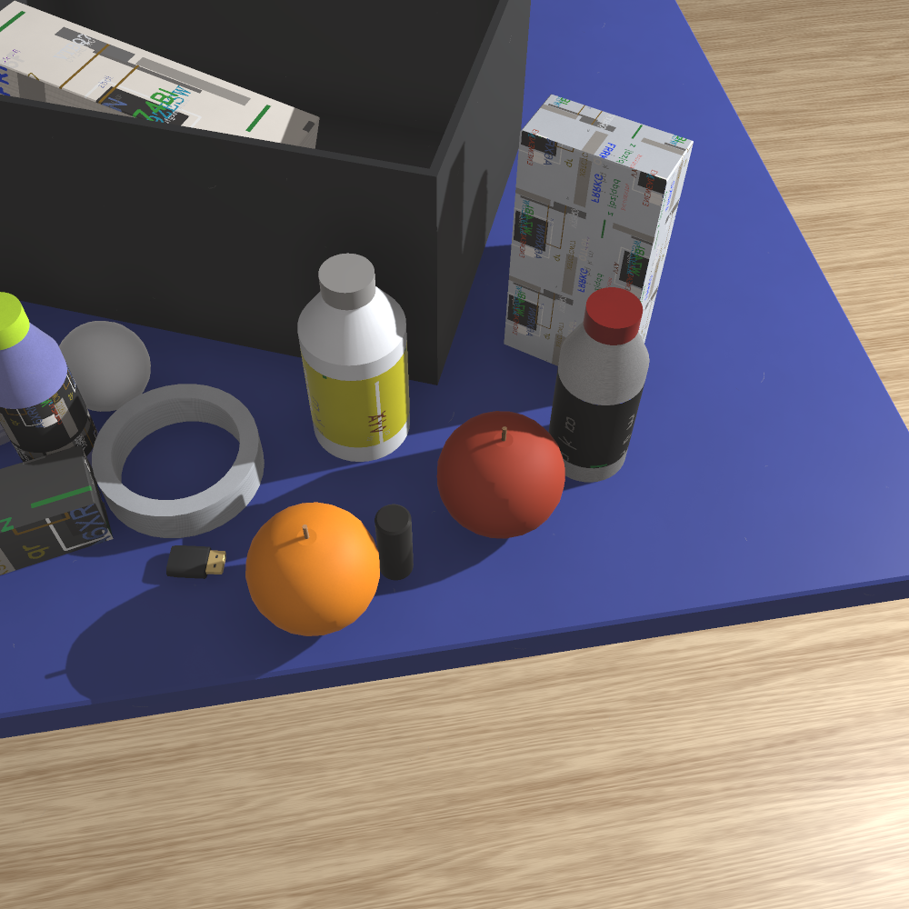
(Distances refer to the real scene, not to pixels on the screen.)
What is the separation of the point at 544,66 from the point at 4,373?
548mm

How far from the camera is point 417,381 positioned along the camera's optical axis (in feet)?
2.19

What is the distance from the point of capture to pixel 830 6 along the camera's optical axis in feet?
7.85

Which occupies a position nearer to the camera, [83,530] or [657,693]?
[83,530]

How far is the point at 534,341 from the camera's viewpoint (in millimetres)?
669

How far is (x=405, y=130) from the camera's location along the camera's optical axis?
2.682 feet

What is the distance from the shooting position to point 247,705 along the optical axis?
1.37 m

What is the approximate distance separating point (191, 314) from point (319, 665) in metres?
0.26

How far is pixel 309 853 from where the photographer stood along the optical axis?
4.125 feet

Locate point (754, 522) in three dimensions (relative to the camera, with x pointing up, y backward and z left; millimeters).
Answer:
(-41, -606, -180)

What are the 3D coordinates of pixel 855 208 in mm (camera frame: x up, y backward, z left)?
(480, -1974, -783)

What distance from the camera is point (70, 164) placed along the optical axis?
58.8 centimetres

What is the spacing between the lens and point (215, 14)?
0.78 metres

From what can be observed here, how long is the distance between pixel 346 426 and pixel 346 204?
0.13 meters

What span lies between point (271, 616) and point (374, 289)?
18.3 centimetres

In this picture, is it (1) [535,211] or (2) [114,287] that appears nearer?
(1) [535,211]

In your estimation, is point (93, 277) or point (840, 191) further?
point (840, 191)
